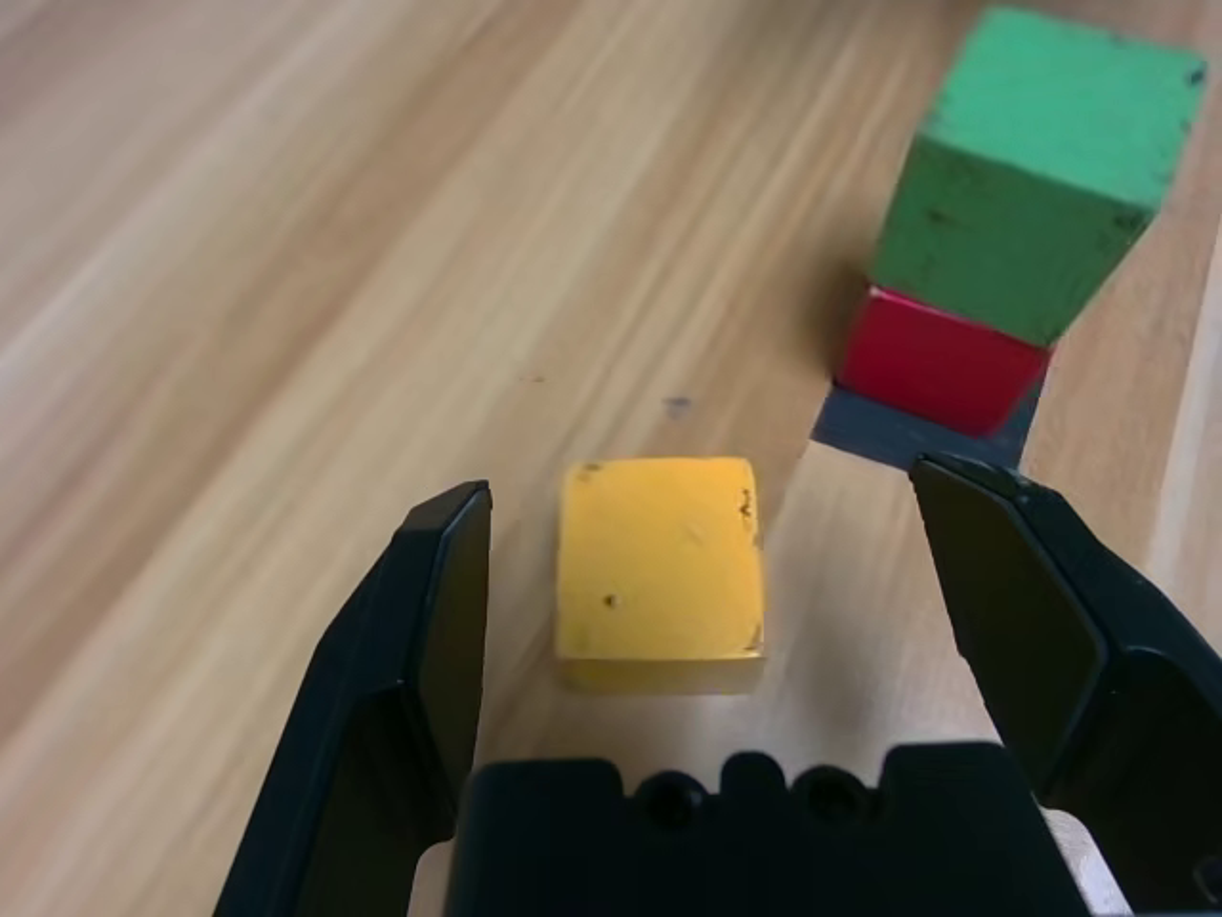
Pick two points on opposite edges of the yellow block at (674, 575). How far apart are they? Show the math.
Real span ≈ 3.8 cm
Edge pixels: (556, 575), (762, 575)
Span in the image = 762 − 556 = 206 px
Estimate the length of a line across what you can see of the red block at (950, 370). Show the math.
Real span ≈ 4.0 cm
Edge pixels: (850, 333), (1020, 397)
Span in the image = √((1020 − 850)² + (397 − 333)²) = 182 px
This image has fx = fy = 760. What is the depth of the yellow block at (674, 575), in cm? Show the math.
Depth = focal length × real span ÷ span in the image = 760 × 3.8 ÷ 206 = 14.0 cm
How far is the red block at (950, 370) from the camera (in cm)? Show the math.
Depth = focal length × real span ÷ span in the image = 760 × 4.0 ÷ 182 = 16.7 cm
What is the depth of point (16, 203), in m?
0.234
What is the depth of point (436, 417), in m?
0.197
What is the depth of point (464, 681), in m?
0.097
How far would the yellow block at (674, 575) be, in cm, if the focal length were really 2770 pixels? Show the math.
Depth = focal length × real span ÷ span in the image = 2770 × 3.8 ÷ 206 = 51.1 cm
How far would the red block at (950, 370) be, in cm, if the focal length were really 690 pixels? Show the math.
Depth = focal length × real span ÷ span in the image = 690 × 4.0 ÷ 182 = 15.2 cm
